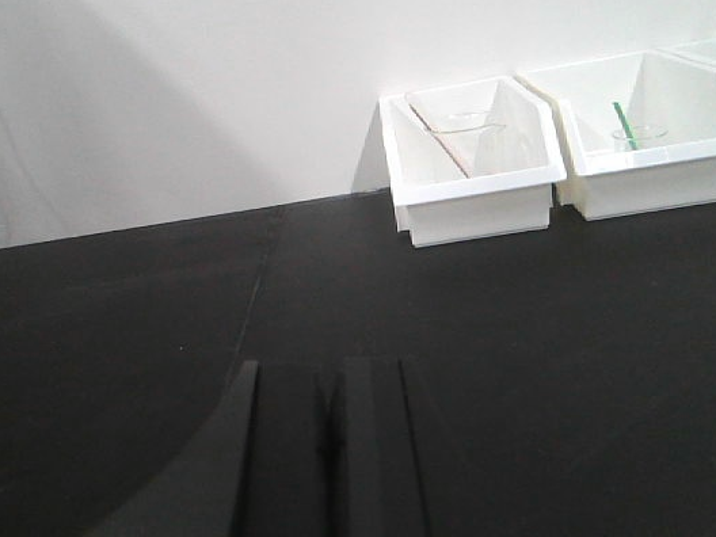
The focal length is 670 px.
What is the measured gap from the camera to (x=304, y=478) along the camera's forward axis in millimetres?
87

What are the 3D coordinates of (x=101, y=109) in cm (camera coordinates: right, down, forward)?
(-31.3, -19.4, 79.8)

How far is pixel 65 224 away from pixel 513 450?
69.0 centimetres

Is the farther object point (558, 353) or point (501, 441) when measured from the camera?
point (558, 353)

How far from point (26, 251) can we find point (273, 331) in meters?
0.467

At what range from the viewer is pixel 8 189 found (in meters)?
0.839

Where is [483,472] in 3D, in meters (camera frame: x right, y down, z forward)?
(0.066, 0.107, 0.364)

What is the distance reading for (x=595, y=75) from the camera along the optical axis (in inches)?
30.36

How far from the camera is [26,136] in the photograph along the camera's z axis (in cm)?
81.1

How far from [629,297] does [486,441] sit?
0.188m

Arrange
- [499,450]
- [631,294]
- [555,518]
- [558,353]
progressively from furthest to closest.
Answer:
1. [631,294]
2. [558,353]
3. [499,450]
4. [555,518]

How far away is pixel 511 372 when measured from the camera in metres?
0.442

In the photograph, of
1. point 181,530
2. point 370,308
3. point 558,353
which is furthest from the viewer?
point 370,308

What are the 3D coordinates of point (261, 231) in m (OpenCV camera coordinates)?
(-0.112, -0.043, 0.769)

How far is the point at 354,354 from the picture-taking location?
1.614 ft

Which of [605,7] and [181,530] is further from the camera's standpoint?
[605,7]

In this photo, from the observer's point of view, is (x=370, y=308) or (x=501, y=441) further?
(x=370, y=308)

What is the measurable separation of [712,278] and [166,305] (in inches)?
18.02

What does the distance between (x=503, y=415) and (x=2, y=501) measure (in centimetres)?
30.5

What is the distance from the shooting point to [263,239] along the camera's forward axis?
745 mm

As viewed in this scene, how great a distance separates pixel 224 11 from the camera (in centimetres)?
75.4

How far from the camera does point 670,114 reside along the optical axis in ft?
2.339

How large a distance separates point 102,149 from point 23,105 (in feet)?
0.342
